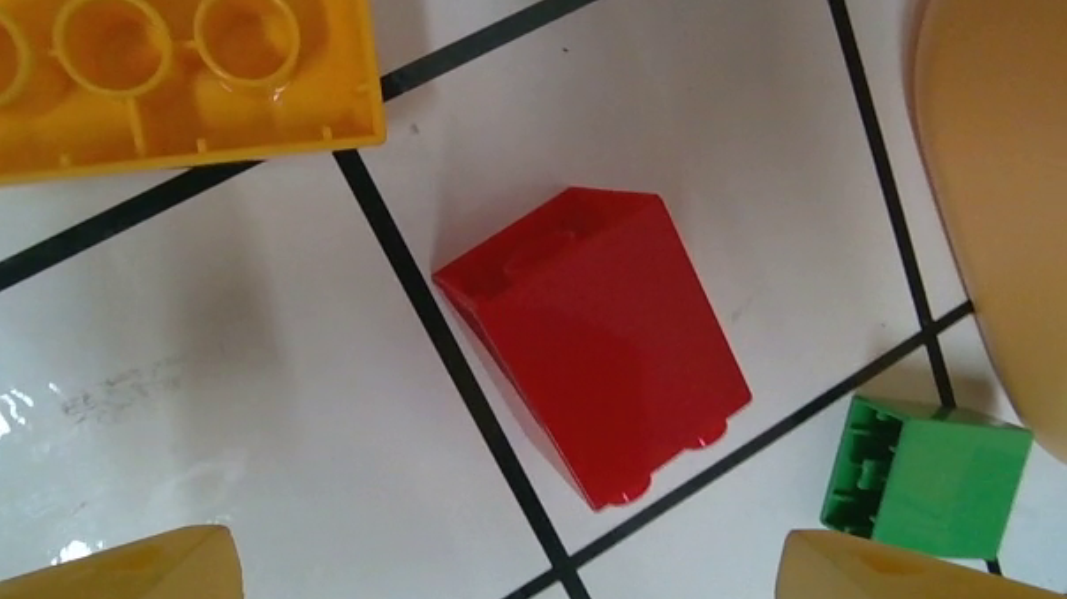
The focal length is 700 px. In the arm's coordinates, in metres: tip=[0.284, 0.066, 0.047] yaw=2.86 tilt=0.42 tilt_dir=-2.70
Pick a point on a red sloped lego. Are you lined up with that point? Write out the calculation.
Red sloped lego: pixel (594, 341)
Where the gripper would land: (438, 453)
Gap right in the image: about 0.015 m
Gap up in the image: about 0.028 m
Image right, in the arm's axes = (cos(yaw), sin(yaw)) = (cos(2.86), sin(2.86)) = (-0.961, 0.278)
Image up, in the arm's axes = (-sin(yaw), cos(yaw)) = (-0.278, -0.961)
Move = gap right * image right + gap up * image up = 0.015 * (-0.961, 0.278) + 0.028 * (-0.278, -0.961) = (-0.022, -0.023) m
New position = tip + move = (0.284, 0.066) + (-0.022, -0.023) = (0.262, 0.043) m
Length of the move = sqrt((-0.022)^2 + (-0.023)^2) = 0.032 m
Lined up (within 0.02 m)? 0.032 >= 0.02, so no
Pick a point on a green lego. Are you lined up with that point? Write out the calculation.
Green lego: pixel (926, 477)
Where the gripper would land: (438, 453)
Gap right in the image: about 0.103 m
Gap up in the image: about -0.013 m
Image right, in the arm's axes = (cos(yaw), sin(yaw)) = (cos(2.86), sin(2.86)) = (-0.961, 0.278)
Image up, in the arm's axes = (-sin(yaw), cos(yaw)) = (-0.278, -0.961)
Move = gap right * image right + gap up * image up = 0.103 * (-0.961, 0.278) + (-0.013) * (-0.278, -0.961) = (-0.095, 0.041) m
New position = tip + move = (0.284, 0.066) + (-0.095, 0.041) = (0.189, 0.107) m
Length of the move = sqrt((-0.095)^2 + 0.041^2) = 0.103 m
Lined up (within 0.02 m)? 0.103 >= 0.02, so no
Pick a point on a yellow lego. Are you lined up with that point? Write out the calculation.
Yellow lego: pixel (131, 39)
Where the gripper would land: (438, 453)
Gap right in the image: about -0.044 m
Gap up in the image: about 0.069 m
Image right, in the arm's axes = (cos(yaw), sin(yaw)) = (cos(2.86), sin(2.86)) = (-0.961, 0.278)
Image up, in the arm's axes = (-sin(yaw), cos(yaw)) = (-0.278, -0.961)
Move = gap right * image right + gap up * image up = -0.044 * (-0.961, 0.278) + 0.069 * (-0.278, -0.961) = (0.023, -0.079) m
New position = tip + move = (0.284, 0.066) + (0.023, -0.079) = (0.307, -0.013) m
Length of the move = sqrt(0.023^2 + (-0.079)^2) = 0.082 m
Lined up (within 0.02 m)? 0.082 >= 0.02, so no
